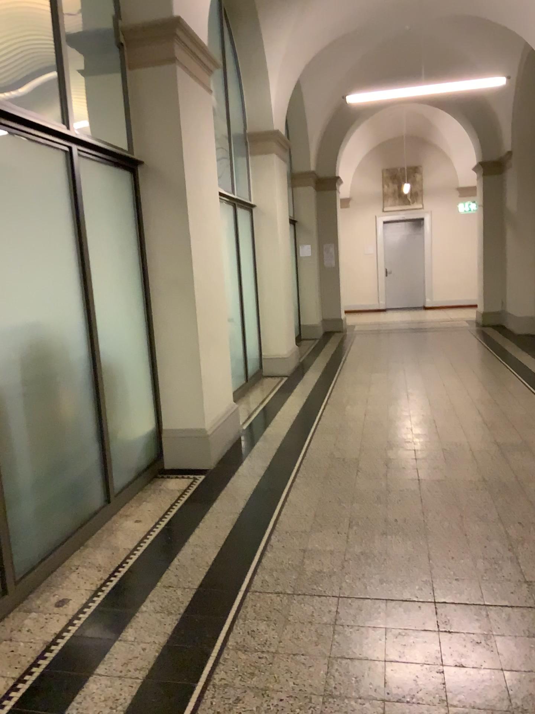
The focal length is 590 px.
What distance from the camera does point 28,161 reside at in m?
2.88

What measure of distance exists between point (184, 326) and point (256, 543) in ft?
5.61

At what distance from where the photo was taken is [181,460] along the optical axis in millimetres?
4262

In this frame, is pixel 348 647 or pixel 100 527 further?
pixel 100 527

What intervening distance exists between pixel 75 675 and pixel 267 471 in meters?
2.10

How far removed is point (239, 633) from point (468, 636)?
2.84 ft

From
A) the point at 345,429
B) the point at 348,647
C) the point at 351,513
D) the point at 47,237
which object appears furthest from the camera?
the point at 345,429

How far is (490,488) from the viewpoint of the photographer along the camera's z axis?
3559 millimetres

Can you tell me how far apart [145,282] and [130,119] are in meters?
1.09

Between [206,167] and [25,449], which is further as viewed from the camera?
[206,167]

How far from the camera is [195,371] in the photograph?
4.23 m

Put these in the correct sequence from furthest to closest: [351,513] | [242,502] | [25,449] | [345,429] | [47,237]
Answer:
[345,429], [242,502], [351,513], [47,237], [25,449]

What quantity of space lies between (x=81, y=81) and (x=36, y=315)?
1.94 m

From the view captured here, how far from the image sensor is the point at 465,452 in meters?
4.20

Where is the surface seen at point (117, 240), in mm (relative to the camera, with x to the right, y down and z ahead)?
(-974, -712, 3873)

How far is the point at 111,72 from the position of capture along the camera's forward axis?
4.11 m

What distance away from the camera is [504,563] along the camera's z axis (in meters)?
2.71

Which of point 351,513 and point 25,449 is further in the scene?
point 351,513

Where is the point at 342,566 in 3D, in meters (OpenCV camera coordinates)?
(0.36, 1.01, 2.77)

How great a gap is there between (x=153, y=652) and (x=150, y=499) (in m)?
1.56

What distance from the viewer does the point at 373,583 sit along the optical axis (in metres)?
2.60

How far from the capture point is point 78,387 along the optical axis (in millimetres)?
3275

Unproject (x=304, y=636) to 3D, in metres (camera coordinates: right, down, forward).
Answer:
(0.14, 1.10, 2.28)
